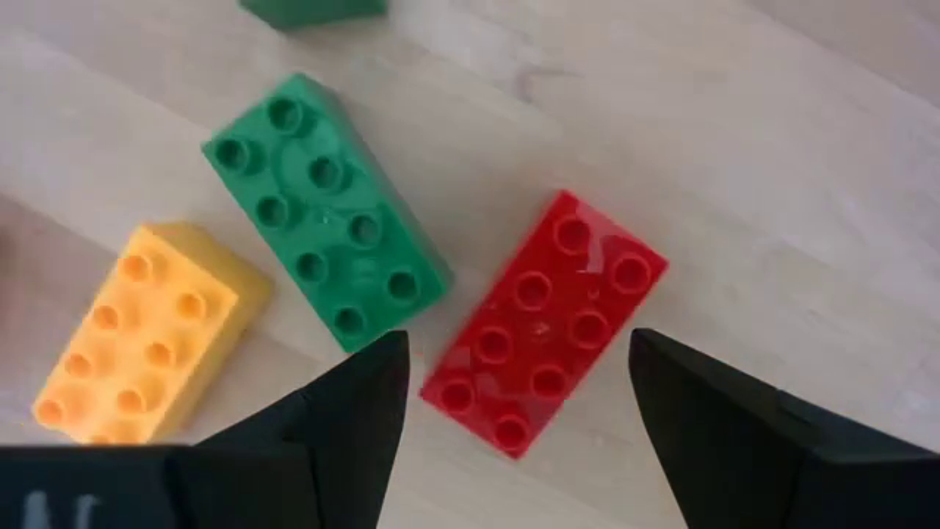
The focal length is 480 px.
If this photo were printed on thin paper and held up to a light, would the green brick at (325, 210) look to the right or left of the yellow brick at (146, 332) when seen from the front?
right
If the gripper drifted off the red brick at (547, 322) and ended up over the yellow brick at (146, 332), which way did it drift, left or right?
left
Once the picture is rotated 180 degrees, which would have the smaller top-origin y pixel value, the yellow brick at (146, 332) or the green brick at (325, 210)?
the yellow brick
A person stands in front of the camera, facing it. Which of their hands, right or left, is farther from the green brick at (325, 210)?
left
